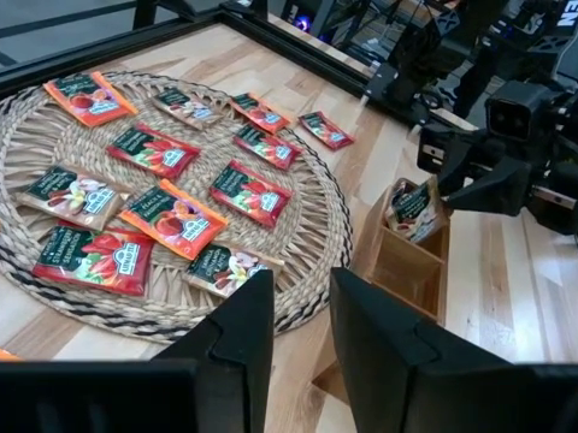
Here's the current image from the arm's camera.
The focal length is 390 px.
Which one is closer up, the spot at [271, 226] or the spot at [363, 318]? the spot at [363, 318]
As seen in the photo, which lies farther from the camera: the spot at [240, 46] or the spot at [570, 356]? the spot at [240, 46]
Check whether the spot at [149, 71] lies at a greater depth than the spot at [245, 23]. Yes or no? no
